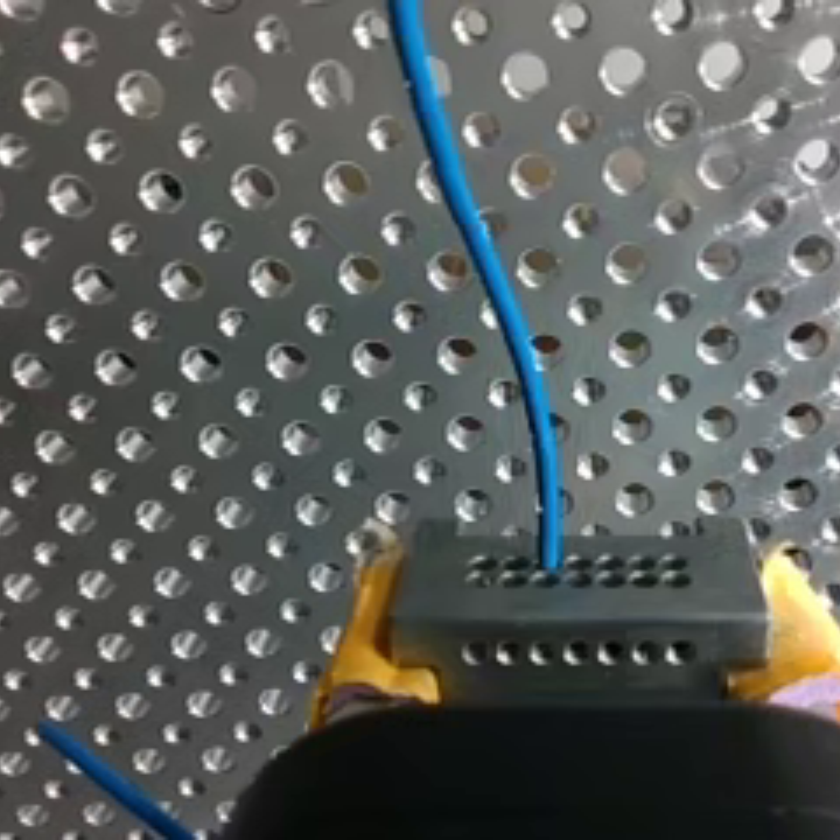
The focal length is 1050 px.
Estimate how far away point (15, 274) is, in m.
0.238
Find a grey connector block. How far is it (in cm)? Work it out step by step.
Position in the image: (624, 628)
Edges: (390, 614), (764, 609)
Apparent span = √((764 − 390)² + (614 − 609)²) = 374 px
Real span ≈ 4.5 cm
Depth = focal length × real span / apparent span = 1050 × 4.5 / 374 = 12.6 cm
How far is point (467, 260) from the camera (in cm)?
23.4
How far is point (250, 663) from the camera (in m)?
0.286
